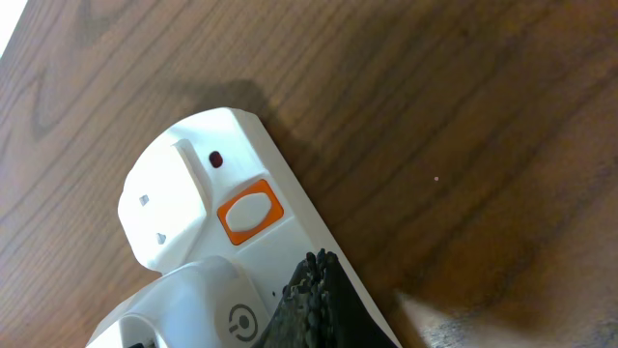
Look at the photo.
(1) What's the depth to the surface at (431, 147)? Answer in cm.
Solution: 10.2
